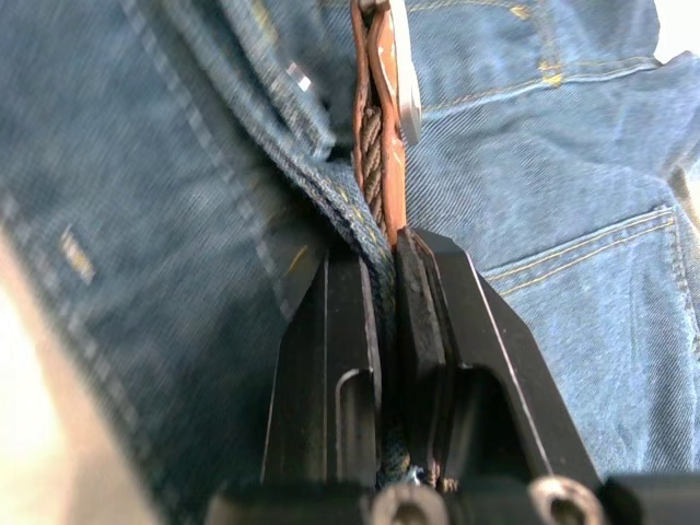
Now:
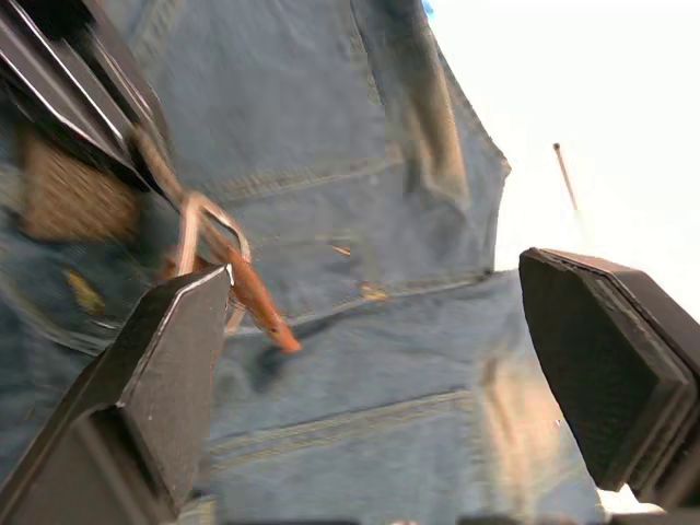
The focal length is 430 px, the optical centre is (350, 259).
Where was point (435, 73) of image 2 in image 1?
out of view
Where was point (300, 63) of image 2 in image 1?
out of view
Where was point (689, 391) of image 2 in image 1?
on the gripper
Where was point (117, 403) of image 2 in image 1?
on the gripper
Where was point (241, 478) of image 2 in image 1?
hidden
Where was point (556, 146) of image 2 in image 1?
out of view
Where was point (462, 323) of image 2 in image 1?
[646, 124]
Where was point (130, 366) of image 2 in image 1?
on the gripper
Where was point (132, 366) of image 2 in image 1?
on the gripper
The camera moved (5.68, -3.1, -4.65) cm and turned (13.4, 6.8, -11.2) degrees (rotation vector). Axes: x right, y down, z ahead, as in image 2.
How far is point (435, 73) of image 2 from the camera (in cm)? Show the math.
Match in image 1: out of view, so can't triangulate
Depth by eye ~ 31.6 cm
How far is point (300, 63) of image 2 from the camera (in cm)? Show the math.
Match in image 1: out of view, so can't triangulate
Depth by eye ~ 26.5 cm
